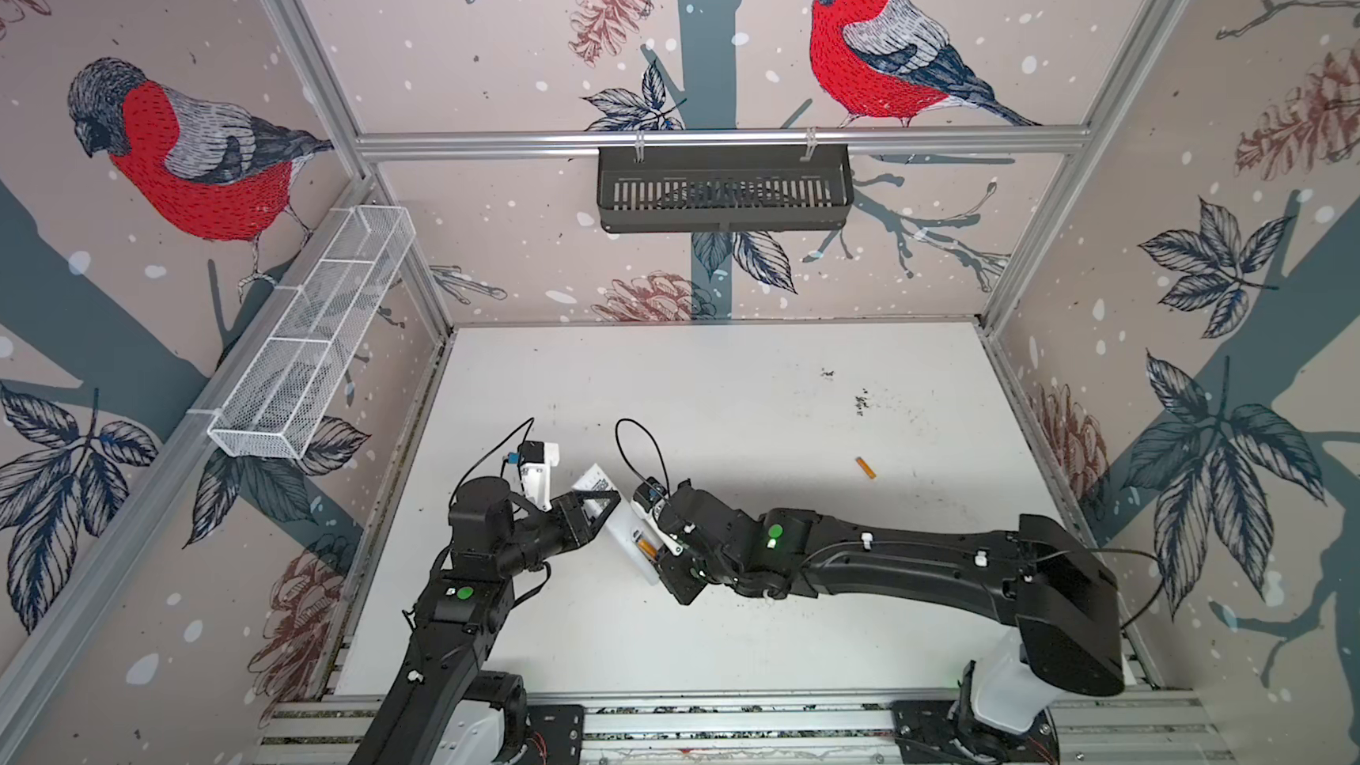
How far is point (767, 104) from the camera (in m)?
0.951
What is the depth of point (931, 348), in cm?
121.3
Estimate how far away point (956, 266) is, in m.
1.185
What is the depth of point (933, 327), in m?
1.244
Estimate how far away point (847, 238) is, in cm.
114.6
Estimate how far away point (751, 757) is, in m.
0.732
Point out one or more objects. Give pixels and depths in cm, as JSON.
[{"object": "aluminium top crossbar", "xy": [801, 142], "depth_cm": 94.2}, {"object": "white wire mesh basket", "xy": [317, 320], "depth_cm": 82.7}, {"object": "aluminium front rail", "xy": [713, 733], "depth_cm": 75.9}]
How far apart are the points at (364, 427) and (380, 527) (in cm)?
17.8
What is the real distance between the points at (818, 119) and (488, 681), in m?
0.954
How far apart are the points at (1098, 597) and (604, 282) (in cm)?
98.7
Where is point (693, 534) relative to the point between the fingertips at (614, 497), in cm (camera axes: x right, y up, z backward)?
10.7, 0.6, 20.3
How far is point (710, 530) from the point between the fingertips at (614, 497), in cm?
23.6
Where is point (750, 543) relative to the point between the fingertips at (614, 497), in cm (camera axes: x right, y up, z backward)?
16.8, -1.1, 17.8
